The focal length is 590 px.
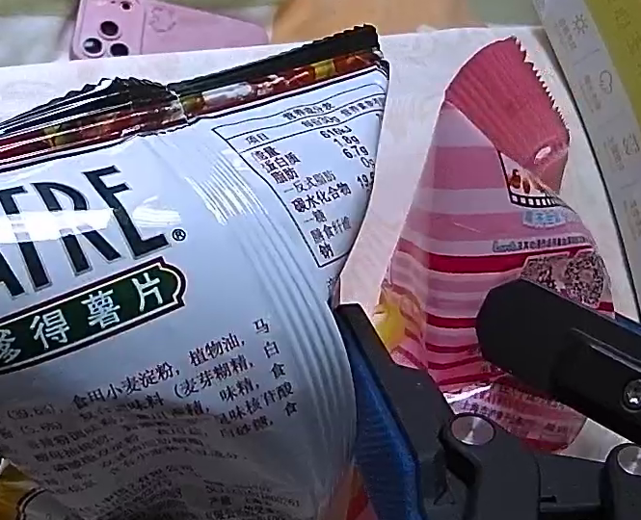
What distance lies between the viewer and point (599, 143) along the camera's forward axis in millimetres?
284

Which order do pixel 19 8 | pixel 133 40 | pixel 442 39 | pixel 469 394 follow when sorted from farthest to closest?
pixel 133 40 → pixel 19 8 → pixel 442 39 → pixel 469 394

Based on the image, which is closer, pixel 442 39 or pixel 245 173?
pixel 245 173

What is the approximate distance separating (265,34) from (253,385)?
0.419 metres

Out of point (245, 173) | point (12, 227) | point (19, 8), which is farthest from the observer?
point (19, 8)

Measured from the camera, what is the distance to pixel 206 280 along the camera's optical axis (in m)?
0.079

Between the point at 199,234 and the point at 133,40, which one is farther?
the point at 133,40

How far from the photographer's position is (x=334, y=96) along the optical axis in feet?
0.350

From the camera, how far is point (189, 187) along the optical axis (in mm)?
83

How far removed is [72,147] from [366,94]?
5.6cm

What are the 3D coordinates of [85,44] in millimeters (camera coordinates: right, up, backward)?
(-160, 149, -367)

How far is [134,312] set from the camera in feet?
0.244

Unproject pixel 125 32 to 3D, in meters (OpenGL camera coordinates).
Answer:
(-0.136, 0.163, -0.384)

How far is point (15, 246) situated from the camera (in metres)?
0.068

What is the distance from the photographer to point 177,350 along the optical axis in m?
0.077

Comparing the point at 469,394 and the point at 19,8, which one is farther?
the point at 19,8

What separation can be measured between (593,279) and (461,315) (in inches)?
1.43

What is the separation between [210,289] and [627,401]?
80 mm

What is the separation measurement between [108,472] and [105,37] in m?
0.368

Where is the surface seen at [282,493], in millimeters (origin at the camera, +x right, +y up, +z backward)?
(-5, -40, -96)

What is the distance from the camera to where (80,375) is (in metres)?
0.072

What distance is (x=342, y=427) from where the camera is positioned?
3.79 inches

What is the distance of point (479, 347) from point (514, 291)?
1.4 centimetres
